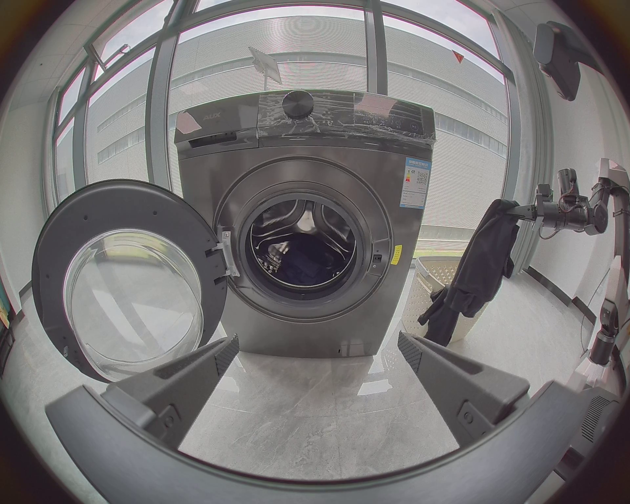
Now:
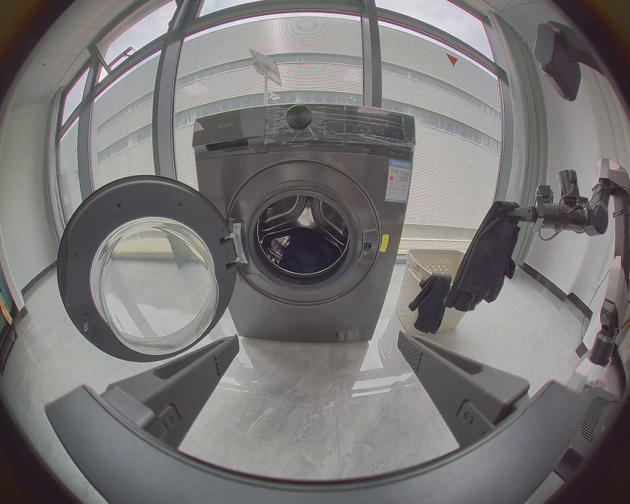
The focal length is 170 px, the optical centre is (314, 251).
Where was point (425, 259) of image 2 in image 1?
[434, 266]
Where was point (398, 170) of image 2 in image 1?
[415, 170]
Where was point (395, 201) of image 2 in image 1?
[411, 206]
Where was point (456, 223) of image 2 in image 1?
[458, 224]
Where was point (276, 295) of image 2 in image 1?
[272, 311]
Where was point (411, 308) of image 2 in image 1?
[421, 322]
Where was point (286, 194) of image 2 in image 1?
[283, 197]
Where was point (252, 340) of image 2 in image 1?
[248, 355]
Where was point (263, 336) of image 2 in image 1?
[260, 351]
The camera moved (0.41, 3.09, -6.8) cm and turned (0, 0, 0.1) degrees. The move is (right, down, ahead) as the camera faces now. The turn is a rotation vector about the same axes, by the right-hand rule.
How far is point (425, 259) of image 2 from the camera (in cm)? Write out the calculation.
Match in image 1: (434, 266)
Lens distortion: too large to triangulate
Depth by eye ≈ 77.0 cm
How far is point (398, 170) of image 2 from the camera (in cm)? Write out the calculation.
Match in image 1: (415, 170)
Lens distortion: too large to triangulate
Depth by eye ≈ 38.4 cm
